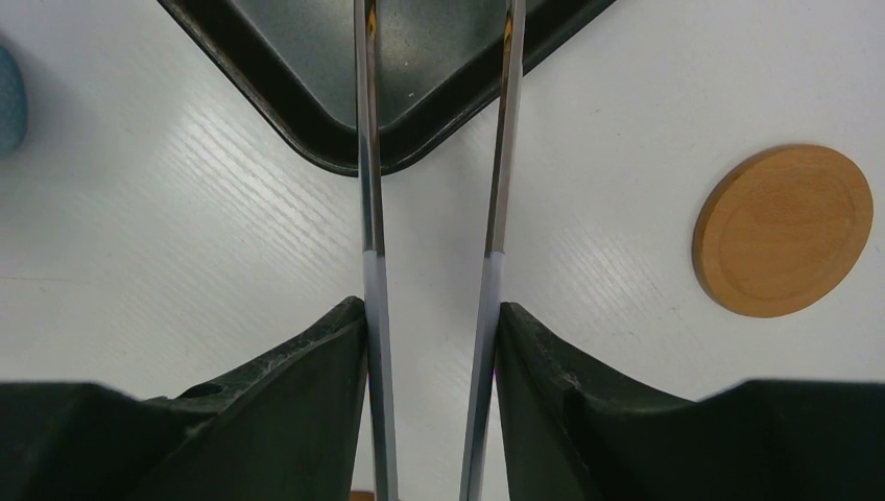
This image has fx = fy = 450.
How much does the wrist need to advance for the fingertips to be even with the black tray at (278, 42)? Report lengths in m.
0.098 meters along the approach axis.
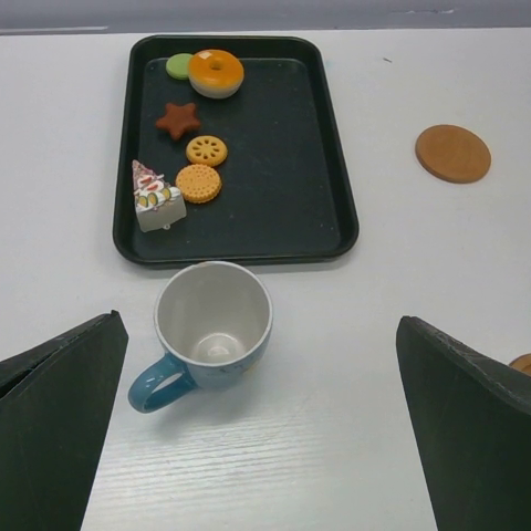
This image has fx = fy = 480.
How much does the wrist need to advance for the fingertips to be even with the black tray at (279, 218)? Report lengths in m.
0.280 meters along the approach axis.
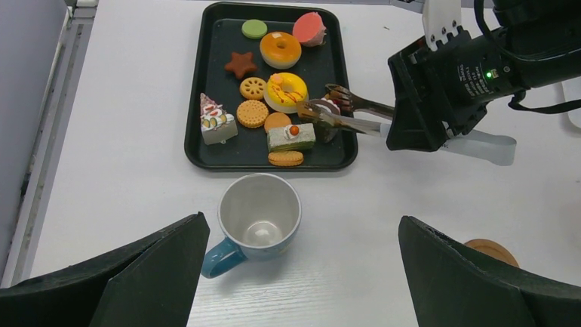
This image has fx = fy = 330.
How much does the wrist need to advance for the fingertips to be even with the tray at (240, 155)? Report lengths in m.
0.243 meters along the approach axis.
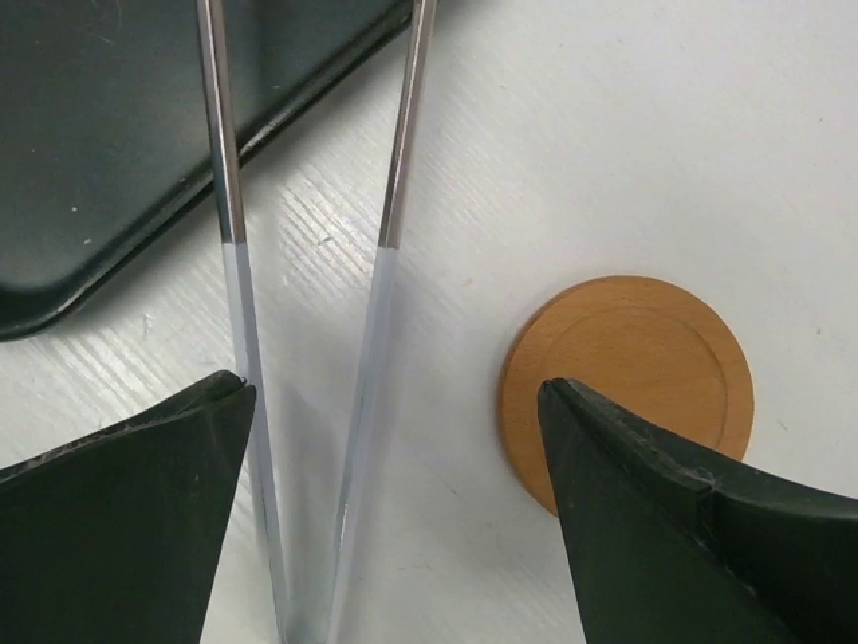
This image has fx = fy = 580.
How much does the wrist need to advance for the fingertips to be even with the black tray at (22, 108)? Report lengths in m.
0.093 meters along the approach axis.
